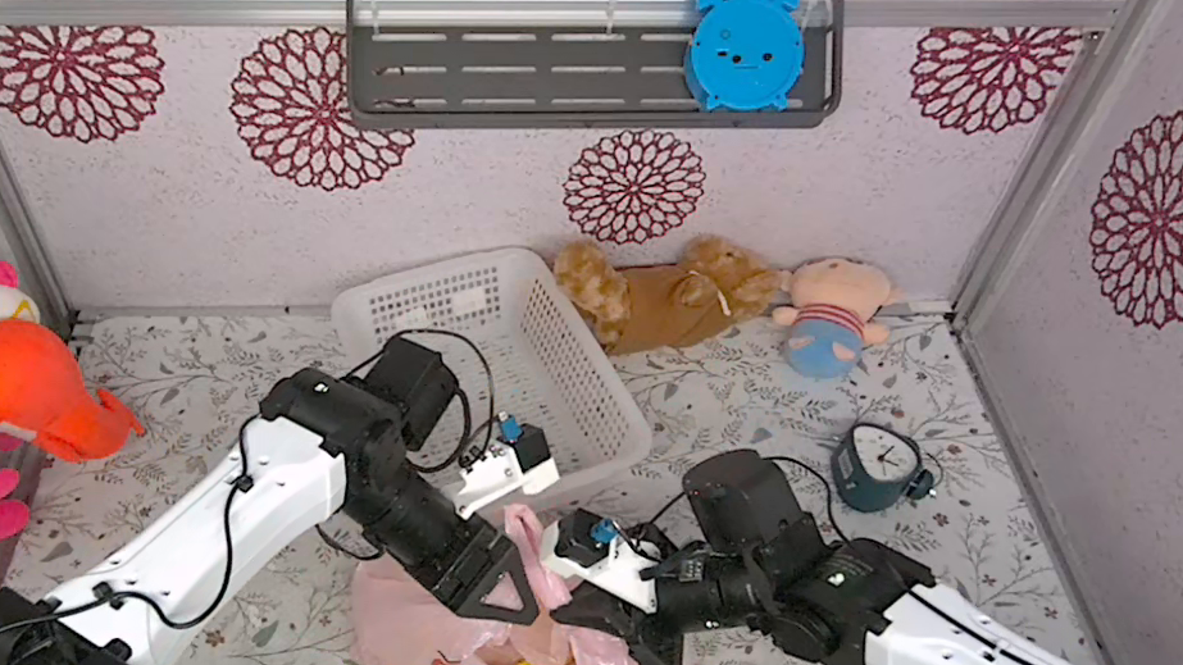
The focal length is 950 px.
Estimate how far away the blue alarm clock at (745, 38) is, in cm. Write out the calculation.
Physical size ≈ 10.9 cm
Edges: (688, 38), (802, 38)
Size in the image = 802 − 688 = 114 px
Depth = focal length × physical size ÷ size in the image = 950 × 10.9 ÷ 114 = 90.8 cm
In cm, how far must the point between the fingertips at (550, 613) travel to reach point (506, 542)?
10.8
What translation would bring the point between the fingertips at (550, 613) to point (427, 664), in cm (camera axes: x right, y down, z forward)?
-10.0, 4.5, 1.2
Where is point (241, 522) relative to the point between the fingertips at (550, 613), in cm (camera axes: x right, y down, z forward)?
-19.1, -10.5, -24.9
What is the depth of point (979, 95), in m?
1.052
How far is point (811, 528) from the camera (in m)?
0.637
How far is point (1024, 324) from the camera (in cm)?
118.7
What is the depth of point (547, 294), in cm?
113.1
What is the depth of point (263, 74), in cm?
102.7
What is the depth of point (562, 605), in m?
0.752
